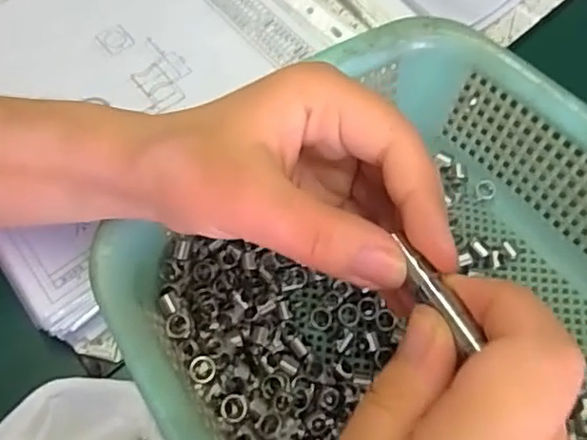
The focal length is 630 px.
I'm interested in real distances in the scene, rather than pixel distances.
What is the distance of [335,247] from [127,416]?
6.17 inches

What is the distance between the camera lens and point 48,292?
1.005ft

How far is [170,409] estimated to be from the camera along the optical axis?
0.769 ft

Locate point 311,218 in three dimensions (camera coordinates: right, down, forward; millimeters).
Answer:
(5, -2, 190)

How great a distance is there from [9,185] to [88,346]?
9.5cm

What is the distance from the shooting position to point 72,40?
0.377 m

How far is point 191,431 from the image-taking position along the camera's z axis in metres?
0.233

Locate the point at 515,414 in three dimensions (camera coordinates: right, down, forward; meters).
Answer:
(0.050, 0.043, 0.154)

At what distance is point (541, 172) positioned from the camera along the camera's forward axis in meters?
0.320

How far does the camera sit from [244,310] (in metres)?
0.299

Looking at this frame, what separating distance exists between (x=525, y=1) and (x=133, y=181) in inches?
12.91

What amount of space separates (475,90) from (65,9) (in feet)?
0.854

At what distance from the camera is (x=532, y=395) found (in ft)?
0.507

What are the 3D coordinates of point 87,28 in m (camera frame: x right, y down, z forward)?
(-0.131, -0.122, 0.378)

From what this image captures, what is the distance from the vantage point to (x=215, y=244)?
30.8cm

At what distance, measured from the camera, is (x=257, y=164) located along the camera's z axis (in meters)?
0.197

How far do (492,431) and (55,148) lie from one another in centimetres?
17.4
